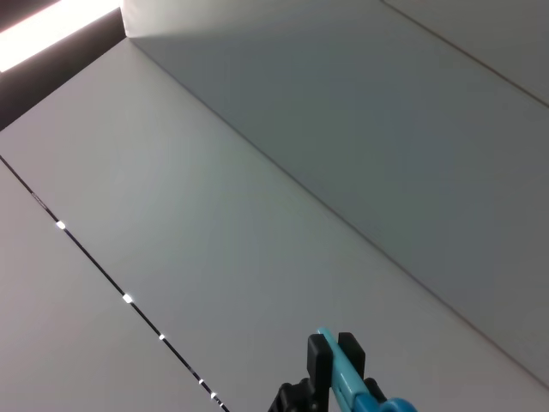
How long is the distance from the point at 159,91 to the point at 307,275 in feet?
1.56

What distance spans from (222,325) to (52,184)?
41.0cm

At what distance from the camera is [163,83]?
3.403ft

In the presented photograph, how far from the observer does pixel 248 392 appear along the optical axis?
30.69 inches

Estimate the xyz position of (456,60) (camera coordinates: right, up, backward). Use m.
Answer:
(0.181, 0.150, -0.537)

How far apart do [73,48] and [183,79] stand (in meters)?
2.04

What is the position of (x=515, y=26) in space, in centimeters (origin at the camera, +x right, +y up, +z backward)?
(21.1, 16.2, -47.0)

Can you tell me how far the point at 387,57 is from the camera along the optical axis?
23.64 inches

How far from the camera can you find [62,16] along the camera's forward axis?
263.5cm

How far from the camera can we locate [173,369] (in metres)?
0.79

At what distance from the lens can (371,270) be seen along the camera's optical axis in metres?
0.85

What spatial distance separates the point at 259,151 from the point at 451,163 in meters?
0.42

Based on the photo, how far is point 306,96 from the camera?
0.76 m

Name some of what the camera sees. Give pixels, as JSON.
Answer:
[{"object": "scissors", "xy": [352, 387]}]

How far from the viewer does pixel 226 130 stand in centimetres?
98.5

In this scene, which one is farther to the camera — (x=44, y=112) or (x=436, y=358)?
(x=44, y=112)

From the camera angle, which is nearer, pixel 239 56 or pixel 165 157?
pixel 239 56

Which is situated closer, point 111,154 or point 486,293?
point 486,293
